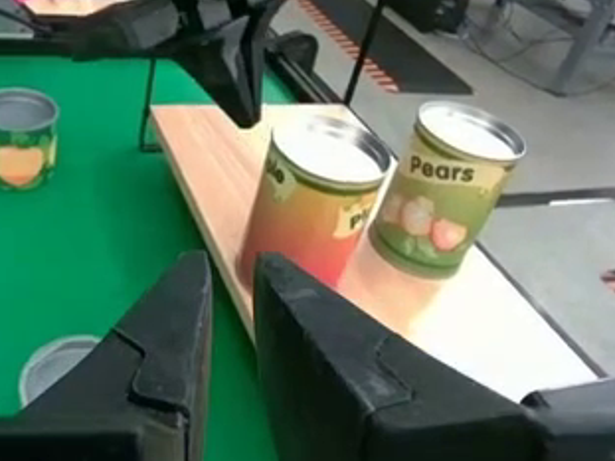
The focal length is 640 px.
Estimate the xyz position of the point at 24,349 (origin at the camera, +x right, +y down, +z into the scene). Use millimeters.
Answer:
(-168, 72, 368)

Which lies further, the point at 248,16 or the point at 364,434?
the point at 248,16

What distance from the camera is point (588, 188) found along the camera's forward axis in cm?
262.8

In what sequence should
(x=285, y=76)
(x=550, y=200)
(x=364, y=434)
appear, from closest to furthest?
1. (x=364, y=434)
2. (x=285, y=76)
3. (x=550, y=200)

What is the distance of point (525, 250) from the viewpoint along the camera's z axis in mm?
2183

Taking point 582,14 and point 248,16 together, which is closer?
point 248,16

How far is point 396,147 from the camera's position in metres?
2.51

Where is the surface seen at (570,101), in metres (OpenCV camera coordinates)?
(1.231, -0.622, 3.316)

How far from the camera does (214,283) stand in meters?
0.46

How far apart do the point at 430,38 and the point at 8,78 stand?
10.700 ft

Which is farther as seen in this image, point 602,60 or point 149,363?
point 602,60

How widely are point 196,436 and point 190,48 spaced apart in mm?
316

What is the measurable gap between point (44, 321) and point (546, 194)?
7.715 feet

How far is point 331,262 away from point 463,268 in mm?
129

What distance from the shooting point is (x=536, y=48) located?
145.63 inches

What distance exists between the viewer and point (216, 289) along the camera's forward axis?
1.491ft

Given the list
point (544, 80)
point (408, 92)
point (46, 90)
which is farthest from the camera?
point (544, 80)

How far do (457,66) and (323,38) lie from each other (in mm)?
689

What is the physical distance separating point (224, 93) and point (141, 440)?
0.36 m

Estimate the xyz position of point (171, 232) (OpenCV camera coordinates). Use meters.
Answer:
(-0.105, 0.002, 0.489)

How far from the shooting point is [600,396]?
1.127ft

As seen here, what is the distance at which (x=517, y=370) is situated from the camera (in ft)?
1.35

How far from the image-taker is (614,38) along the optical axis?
11.970 feet
